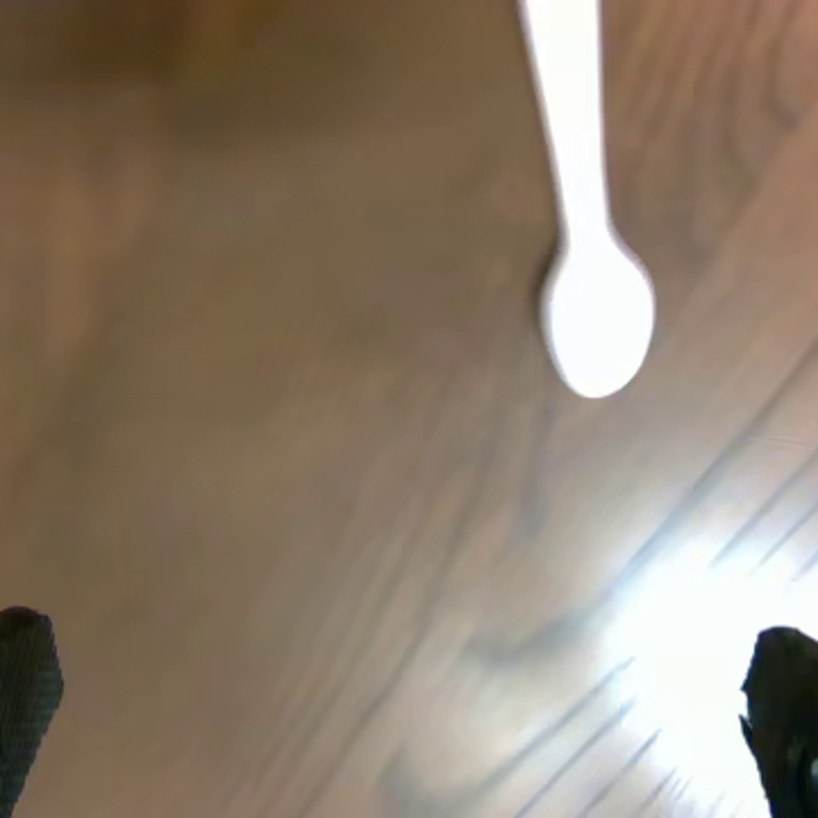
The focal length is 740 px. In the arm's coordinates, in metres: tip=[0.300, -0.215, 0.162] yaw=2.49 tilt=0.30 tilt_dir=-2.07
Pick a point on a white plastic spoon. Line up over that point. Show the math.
White plastic spoon: at (596, 305)
Where the gripper would land: (421, 440)
Offset right in the picture: about 0.059 m
Offset up in the picture: about 0.048 m
Picture right, in the arm's axes = (cos(yaw), sin(yaw)) = (cos(2.49), sin(2.49)) = (-0.795, 0.606)
Picture up, in the arm's axes = (-sin(yaw), cos(yaw)) = (-0.606, -0.795)
Move = offset right * picture right + offset up * picture up = 0.059 * (-0.795, 0.606) + 0.048 * (-0.606, -0.795) = (-0.076, -0.002) m
Target = tip + move = (0.300, -0.215) + (-0.076, -0.002) = (0.224, -0.217) m
Distance to move = sqrt((-0.076)^2 + (-0.002)^2) = 0.076 m
Lined up already (within 0.02 m)? 0.076 >= 0.02, so no
